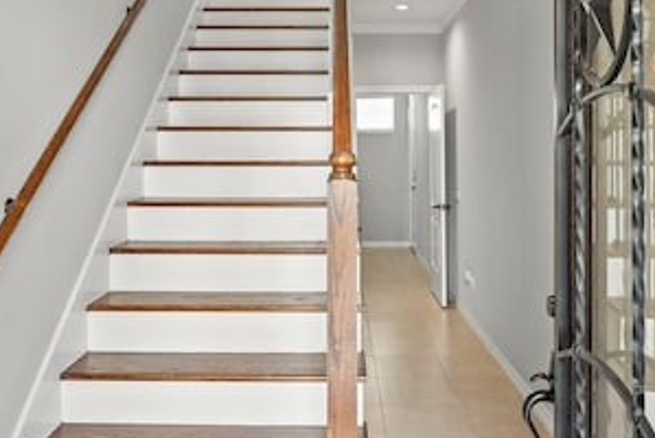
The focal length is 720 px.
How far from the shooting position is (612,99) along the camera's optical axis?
46.7 inches

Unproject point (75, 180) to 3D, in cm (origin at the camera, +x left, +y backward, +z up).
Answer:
(90, -258, 14)

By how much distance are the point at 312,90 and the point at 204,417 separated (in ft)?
6.56

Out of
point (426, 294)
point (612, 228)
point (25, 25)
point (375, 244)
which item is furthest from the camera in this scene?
point (375, 244)

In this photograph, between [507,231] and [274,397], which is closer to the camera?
[274,397]

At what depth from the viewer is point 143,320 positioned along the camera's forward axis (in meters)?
2.61

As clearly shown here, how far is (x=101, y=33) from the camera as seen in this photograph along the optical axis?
2898mm

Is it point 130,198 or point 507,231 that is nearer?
point 130,198

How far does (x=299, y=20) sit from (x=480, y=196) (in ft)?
6.53

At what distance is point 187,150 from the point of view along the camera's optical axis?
352 centimetres

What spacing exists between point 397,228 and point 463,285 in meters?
4.43

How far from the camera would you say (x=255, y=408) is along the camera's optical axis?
2353 millimetres

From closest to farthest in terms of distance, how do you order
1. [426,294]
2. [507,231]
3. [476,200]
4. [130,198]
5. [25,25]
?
[25,25] < [130,198] < [507,231] < [476,200] < [426,294]

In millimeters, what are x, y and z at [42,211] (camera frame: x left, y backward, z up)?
(906, -2315, 30)

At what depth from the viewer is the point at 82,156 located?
104 inches

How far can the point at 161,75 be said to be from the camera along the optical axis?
3676 mm

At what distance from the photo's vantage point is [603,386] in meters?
1.24

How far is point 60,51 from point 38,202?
0.56 metres

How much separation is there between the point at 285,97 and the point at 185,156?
2.01 ft

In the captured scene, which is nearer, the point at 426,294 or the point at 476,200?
the point at 476,200

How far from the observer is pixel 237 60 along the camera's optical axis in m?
4.10

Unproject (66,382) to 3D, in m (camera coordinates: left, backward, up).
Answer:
(0.84, -2.39, -0.52)

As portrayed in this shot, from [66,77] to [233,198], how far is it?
0.96 meters
